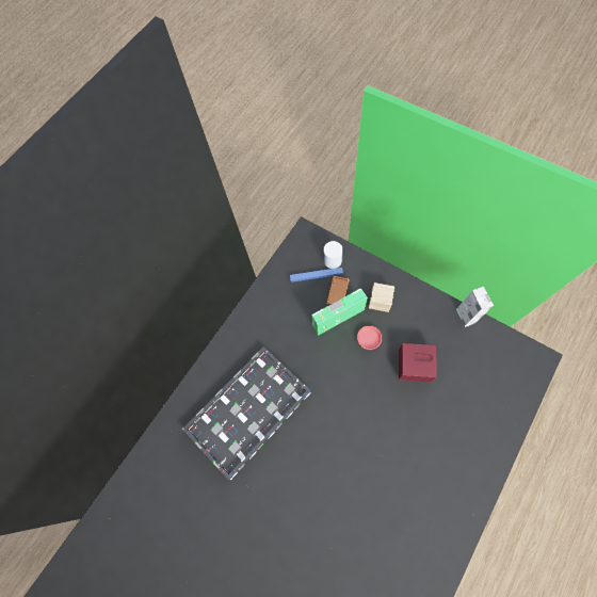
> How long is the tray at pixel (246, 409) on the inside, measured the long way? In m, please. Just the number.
0.23
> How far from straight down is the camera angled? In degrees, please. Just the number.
22
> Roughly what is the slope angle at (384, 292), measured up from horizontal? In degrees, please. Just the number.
0
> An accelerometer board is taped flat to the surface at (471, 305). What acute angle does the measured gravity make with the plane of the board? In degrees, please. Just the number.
0
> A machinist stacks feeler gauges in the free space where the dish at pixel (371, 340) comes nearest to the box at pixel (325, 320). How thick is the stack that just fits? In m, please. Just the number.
0.04
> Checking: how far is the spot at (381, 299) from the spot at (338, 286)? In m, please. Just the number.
0.12
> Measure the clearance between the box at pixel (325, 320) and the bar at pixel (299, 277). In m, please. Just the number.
0.08
